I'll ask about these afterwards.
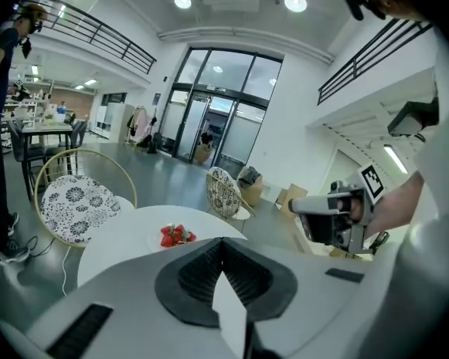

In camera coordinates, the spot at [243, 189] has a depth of 2.43 m.
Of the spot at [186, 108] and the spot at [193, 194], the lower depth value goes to the spot at [193, 194].
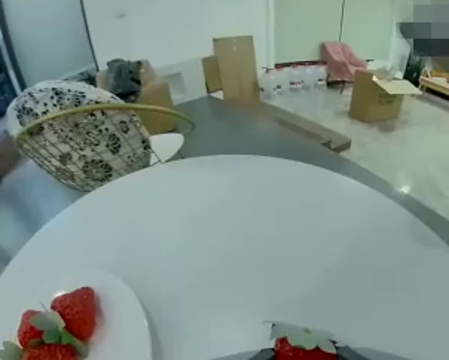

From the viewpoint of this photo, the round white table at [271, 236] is 0.17 m away.
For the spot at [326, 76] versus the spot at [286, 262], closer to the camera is the spot at [286, 262].
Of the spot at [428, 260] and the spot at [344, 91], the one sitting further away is the spot at [344, 91].
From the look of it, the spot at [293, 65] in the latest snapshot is 3.51 m from the camera.
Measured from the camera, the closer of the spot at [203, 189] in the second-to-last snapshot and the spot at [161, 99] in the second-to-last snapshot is the spot at [203, 189] in the second-to-last snapshot.
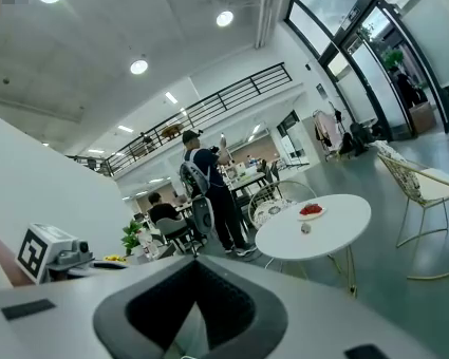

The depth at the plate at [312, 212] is 0.69 m.
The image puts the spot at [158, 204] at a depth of 2.34 m.
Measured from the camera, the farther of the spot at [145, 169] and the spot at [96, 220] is the spot at [145, 169].
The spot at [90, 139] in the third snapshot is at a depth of 4.88 m.
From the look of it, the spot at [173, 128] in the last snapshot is 5.22 m from the camera.
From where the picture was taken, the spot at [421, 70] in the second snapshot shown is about 3.69 m away.
